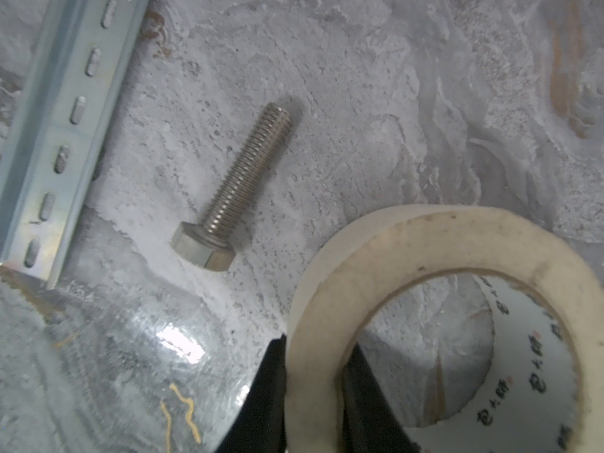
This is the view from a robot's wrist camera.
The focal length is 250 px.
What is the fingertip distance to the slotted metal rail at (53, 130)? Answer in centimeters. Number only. 13.8
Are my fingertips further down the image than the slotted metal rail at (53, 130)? yes
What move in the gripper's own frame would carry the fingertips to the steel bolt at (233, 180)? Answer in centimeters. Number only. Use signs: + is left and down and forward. 3.2, -5.4, 3.0
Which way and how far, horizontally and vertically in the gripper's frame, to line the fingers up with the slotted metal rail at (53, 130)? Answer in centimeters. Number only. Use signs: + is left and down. 11.0, -6.9
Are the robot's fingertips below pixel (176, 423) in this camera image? no
